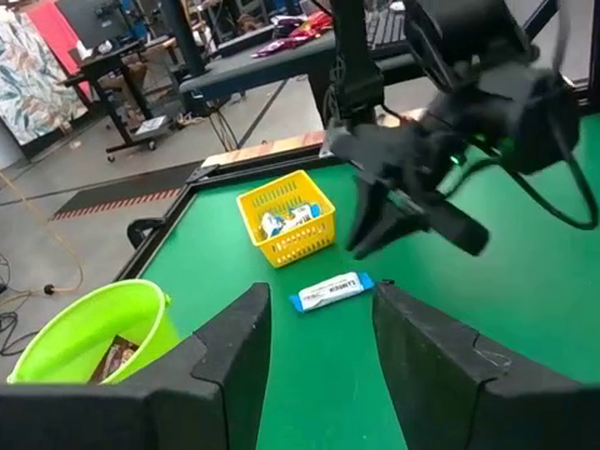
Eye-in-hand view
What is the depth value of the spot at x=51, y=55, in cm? 571.3 cm
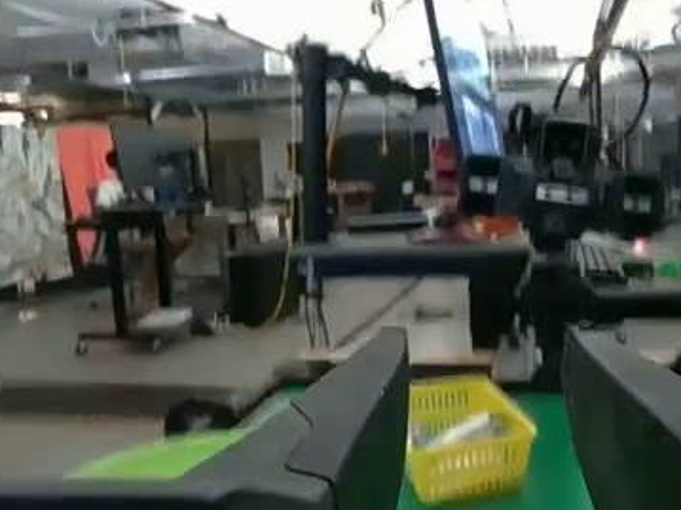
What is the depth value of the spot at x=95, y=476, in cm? 35.0 cm
